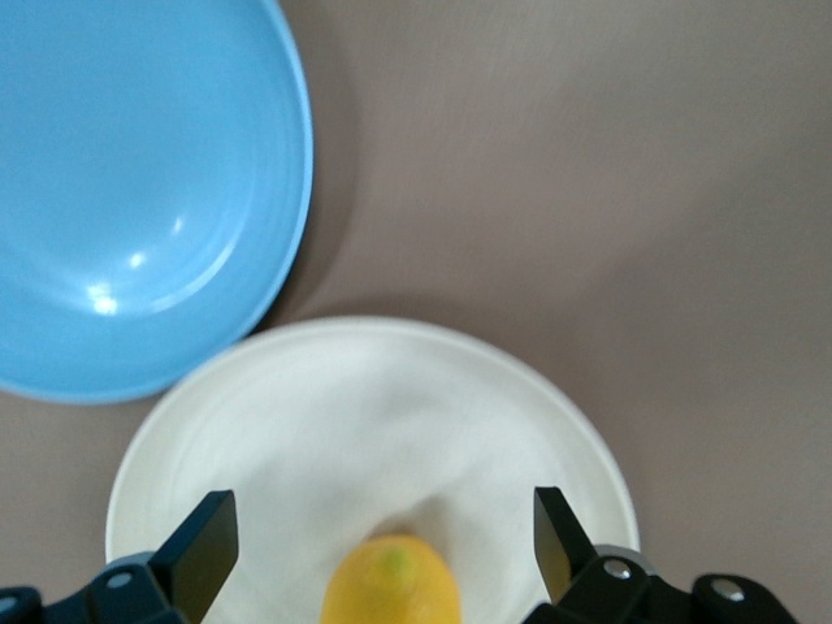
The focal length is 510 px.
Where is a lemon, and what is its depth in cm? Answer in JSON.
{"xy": [389, 585], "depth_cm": 20.4}
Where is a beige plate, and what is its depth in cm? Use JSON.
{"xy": [234, 428], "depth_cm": 22.3}
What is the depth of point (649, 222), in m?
0.202
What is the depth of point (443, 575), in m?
0.219
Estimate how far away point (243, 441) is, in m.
0.226
